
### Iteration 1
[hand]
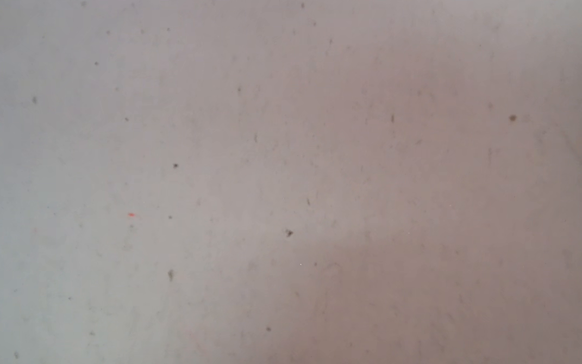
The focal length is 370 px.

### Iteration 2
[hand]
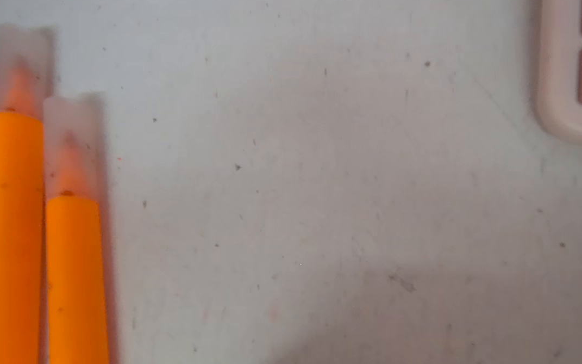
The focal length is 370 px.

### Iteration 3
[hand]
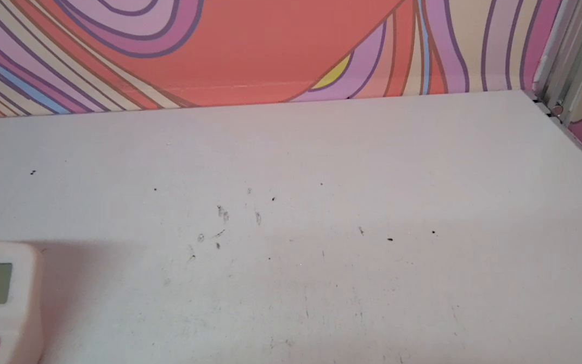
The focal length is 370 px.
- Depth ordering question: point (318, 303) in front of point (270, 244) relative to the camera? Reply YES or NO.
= YES
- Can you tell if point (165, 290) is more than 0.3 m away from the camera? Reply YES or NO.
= NO
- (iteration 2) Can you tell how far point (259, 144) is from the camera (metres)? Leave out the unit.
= 0.128
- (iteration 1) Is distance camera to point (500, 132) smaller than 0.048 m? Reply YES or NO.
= NO
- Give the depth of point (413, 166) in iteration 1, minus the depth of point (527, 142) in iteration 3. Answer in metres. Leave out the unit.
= -0.205
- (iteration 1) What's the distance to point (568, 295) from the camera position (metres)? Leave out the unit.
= 0.087
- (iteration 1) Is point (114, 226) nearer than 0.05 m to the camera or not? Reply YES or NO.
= NO
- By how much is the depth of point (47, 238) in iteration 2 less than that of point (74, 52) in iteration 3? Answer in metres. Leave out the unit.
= 0.282
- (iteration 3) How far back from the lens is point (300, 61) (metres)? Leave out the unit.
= 0.405
